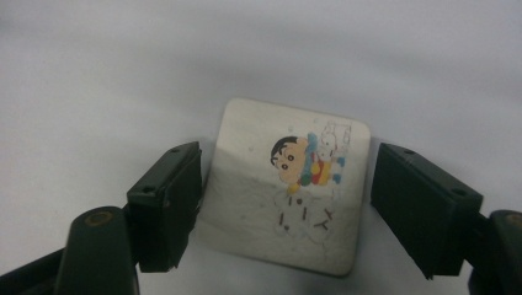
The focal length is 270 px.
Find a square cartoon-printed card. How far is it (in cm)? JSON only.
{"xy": [280, 213], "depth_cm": 10.0}
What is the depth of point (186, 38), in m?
0.116
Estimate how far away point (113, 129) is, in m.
0.110
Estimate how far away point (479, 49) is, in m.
0.115
